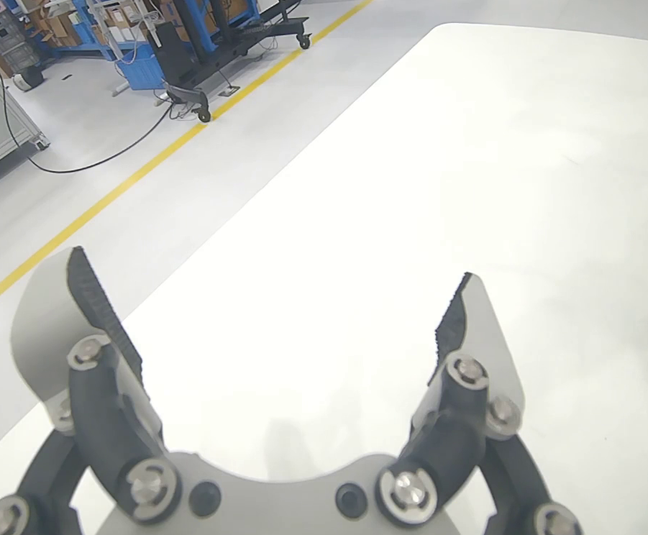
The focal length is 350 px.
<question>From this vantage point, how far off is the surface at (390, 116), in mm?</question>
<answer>I'd estimate 490 millimeters.</answer>
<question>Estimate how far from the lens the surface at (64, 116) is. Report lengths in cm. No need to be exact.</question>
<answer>It's roughly 261 centimeters from the lens.</answer>
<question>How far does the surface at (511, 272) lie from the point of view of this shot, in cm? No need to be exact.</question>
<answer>31 centimeters from the camera.</answer>
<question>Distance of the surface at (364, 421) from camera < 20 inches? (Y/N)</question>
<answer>Y.</answer>
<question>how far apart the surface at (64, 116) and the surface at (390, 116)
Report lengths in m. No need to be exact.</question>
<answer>It comes to 3.32 meters.</answer>
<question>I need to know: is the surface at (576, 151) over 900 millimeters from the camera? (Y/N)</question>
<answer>N.</answer>
